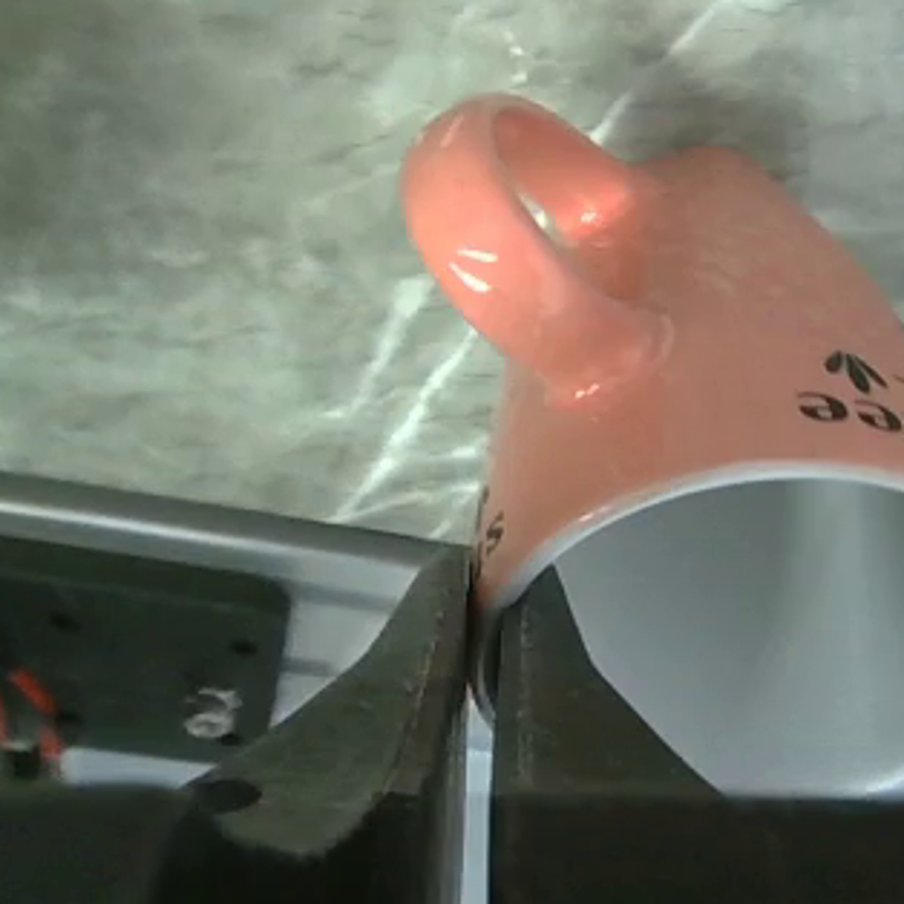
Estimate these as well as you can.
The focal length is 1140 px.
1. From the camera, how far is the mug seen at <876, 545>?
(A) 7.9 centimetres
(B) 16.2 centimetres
(B) 16.2 centimetres
